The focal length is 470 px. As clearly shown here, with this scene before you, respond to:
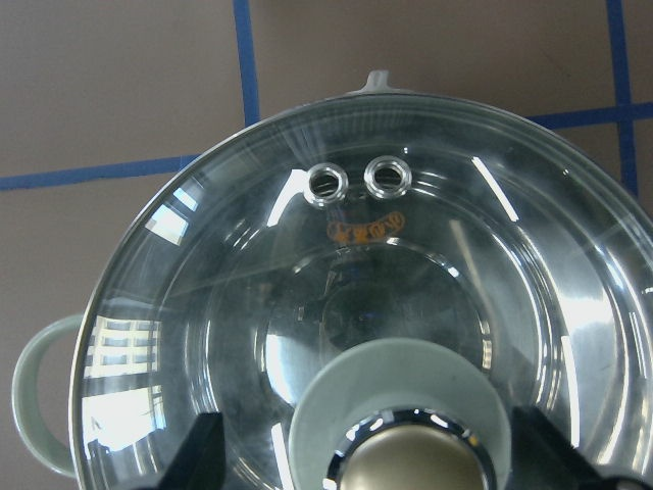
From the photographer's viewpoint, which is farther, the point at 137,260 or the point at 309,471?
the point at 137,260

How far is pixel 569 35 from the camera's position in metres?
0.302

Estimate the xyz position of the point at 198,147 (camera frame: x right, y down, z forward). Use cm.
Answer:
(-8.8, -6.2, 31.0)

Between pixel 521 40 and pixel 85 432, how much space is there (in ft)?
1.058

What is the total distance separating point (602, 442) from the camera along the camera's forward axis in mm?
202

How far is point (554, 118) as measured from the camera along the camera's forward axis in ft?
0.999

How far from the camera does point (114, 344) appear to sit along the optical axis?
7.50 inches

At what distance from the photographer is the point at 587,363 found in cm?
20.9

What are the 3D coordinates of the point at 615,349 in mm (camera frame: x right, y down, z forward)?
(119, 45, 197)

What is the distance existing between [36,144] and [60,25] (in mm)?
81

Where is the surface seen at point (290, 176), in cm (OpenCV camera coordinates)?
(-1.9, -2.9, 20.9)

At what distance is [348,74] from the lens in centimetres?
30.6

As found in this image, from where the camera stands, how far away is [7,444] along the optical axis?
0.319 metres

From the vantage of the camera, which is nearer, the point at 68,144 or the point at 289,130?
the point at 289,130

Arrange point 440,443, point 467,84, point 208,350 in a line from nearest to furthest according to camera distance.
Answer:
point 440,443 < point 208,350 < point 467,84

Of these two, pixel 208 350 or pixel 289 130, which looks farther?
pixel 208 350

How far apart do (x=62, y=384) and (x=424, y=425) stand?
0.937ft

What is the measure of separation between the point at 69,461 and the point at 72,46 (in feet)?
0.842

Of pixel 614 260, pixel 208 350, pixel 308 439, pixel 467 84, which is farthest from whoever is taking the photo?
pixel 467 84

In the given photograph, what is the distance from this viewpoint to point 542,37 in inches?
11.91

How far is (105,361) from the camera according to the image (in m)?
0.189

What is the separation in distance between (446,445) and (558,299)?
0.400 feet

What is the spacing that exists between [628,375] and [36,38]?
1.277 feet
